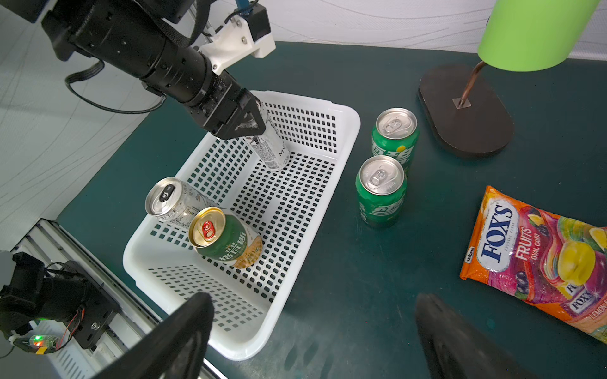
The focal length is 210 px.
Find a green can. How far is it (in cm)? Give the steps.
Position in the image: (380, 177)
Opposite edges: (357, 191), (405, 191)
Apparent span = 405 - 357 = 48 px
Physical span ≈ 6.0 cm
Depth = focal length × physical span / apparent span = 210 × 6.0 / 48 = 26.2 cm
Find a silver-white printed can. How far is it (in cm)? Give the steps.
Position in the image: (174, 200)
Opposite edges: (152, 187), (194, 217)
Apparent span = √((194 - 152)² + (217 - 187)²) = 52 px
Physical span ≈ 6.9 cm
Depth = focal length × physical span / apparent span = 210 × 6.9 / 52 = 27.9 cm
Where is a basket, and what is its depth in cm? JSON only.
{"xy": [281, 201], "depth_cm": 42.2}
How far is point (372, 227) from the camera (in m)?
0.360
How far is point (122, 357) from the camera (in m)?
0.060
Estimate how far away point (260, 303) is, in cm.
33.7
